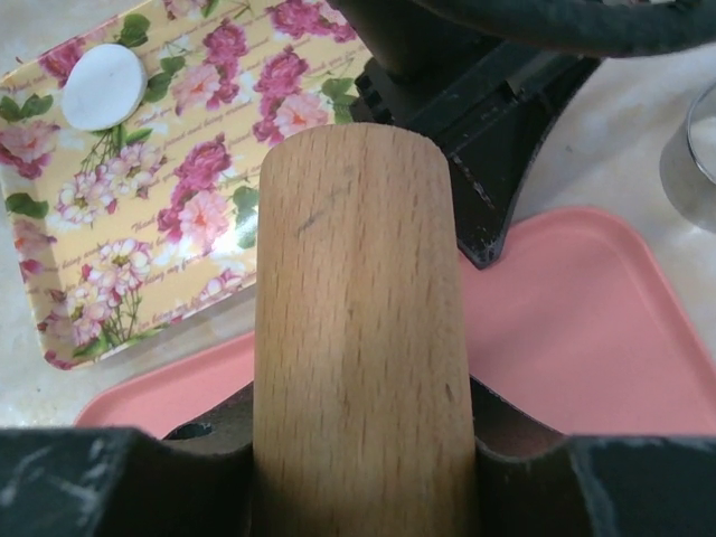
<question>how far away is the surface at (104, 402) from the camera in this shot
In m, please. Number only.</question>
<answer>0.262</answer>
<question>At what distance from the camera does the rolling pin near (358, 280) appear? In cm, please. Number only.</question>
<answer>7.1</answer>
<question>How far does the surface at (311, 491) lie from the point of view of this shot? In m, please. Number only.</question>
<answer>0.065</answer>
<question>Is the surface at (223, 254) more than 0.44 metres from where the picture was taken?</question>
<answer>Nope.</answer>
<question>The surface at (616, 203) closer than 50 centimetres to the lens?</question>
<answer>Yep.</answer>
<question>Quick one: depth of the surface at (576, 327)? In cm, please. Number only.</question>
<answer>22.6</answer>
